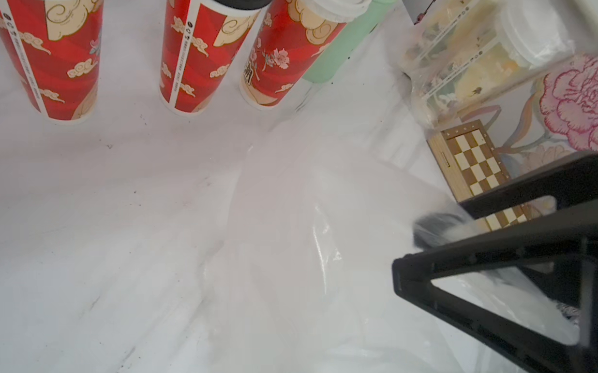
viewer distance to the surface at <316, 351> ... 351 millimetres
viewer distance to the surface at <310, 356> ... 346 millimetres
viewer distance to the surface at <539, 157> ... 654 millimetres
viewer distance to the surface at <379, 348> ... 393 millimetres
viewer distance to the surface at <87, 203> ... 286 millimetres
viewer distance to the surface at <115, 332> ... 261 millimetres
